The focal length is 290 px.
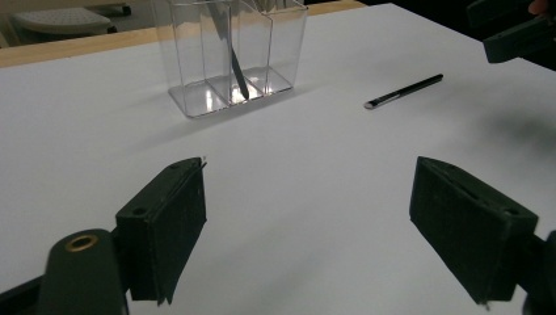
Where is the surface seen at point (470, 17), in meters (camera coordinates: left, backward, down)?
(-0.210, -0.310, -0.154)

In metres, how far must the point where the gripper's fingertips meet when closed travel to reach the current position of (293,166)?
0.126

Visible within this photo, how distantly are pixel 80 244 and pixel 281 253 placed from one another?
0.444 feet

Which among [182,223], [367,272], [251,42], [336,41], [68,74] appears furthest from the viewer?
[336,41]

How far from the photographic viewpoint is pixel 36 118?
24.6 cm

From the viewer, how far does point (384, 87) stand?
34.9 centimetres

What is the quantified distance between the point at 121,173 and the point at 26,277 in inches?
3.21

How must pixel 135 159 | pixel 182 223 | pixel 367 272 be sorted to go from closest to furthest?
pixel 182 223 < pixel 367 272 < pixel 135 159

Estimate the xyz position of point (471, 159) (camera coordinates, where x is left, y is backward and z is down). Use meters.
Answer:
(-0.185, -0.270, 0.002)

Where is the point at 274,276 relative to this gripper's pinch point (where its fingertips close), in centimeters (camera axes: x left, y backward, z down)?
(1.2, -5.9, 6.5)

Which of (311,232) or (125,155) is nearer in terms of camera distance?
(311,232)

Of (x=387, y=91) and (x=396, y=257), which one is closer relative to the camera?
(x=396, y=257)

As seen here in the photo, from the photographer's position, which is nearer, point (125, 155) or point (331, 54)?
point (125, 155)

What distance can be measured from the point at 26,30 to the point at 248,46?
73.74 inches

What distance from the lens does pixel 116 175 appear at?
213 mm

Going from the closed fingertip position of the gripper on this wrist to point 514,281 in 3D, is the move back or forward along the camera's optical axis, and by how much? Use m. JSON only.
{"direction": "back", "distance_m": 0.048}

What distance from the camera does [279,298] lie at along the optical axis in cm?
16.4

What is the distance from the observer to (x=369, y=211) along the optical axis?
21.4 centimetres

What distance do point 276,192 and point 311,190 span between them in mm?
28

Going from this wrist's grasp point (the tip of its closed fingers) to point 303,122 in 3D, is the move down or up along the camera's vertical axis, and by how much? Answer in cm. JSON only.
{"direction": "up", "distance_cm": 4.2}

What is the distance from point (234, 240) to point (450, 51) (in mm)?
462

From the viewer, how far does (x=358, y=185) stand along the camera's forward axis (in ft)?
0.759

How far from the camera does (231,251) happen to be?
18.1 centimetres

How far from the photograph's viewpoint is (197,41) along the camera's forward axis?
21.9cm

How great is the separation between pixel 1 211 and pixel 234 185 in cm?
14.9

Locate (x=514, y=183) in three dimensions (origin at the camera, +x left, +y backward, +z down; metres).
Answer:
(-0.212, -0.253, 0.023)

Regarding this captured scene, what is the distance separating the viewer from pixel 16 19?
4.631 feet
